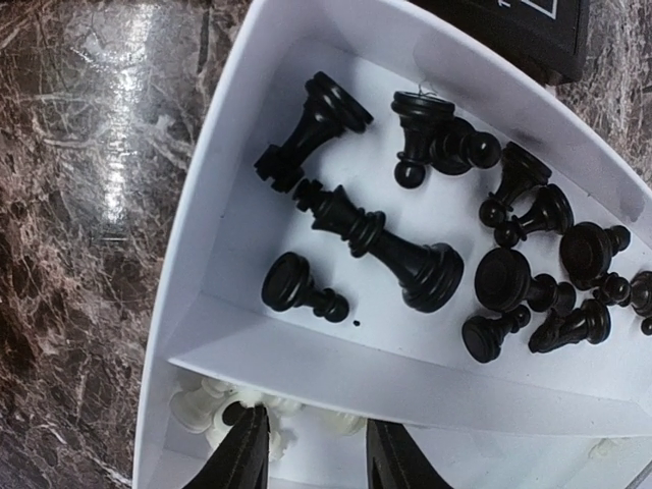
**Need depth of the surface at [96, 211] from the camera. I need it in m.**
0.090 m

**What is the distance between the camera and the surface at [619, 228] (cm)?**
9.4 cm

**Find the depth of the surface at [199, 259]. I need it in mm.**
78 mm

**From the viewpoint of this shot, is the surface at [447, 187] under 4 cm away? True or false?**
false

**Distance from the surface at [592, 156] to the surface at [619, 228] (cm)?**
5.7 cm

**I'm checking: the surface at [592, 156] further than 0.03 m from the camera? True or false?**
true

